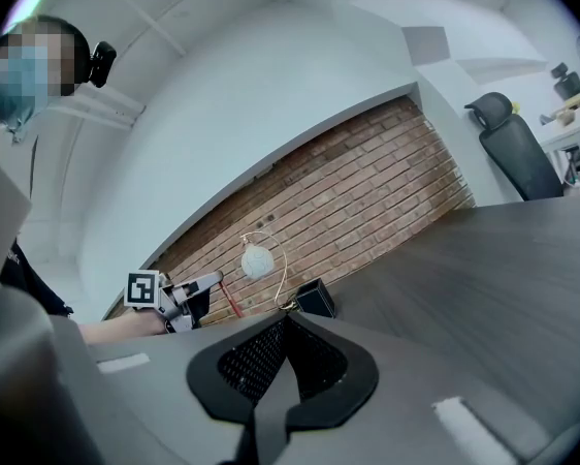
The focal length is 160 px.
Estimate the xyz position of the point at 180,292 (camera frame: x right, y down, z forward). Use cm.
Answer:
(-20.3, 11.1, 24.2)

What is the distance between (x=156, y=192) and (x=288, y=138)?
921mm

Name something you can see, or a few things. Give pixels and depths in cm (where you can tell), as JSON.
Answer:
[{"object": "pen", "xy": [232, 300]}, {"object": "holder", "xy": [315, 298], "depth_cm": 45.3}]

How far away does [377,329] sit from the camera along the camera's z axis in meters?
0.299

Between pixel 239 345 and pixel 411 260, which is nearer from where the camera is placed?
pixel 239 345

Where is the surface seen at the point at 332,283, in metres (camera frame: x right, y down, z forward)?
(0.212, 0.252, 0.732)

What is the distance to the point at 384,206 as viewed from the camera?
0.686 metres

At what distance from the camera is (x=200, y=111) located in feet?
2.473

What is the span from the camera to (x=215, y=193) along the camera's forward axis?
0.730m

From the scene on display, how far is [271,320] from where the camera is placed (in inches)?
3.68

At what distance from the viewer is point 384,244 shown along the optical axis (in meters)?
0.689

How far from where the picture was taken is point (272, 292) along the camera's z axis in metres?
0.819

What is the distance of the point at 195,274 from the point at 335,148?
1.145 meters

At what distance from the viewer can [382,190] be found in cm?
68.6

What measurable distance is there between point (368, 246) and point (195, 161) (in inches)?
40.38

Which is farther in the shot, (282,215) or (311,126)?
(282,215)

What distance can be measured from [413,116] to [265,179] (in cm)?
91.8

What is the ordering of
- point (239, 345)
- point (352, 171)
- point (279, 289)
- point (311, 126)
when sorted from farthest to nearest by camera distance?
point (279, 289)
point (352, 171)
point (311, 126)
point (239, 345)
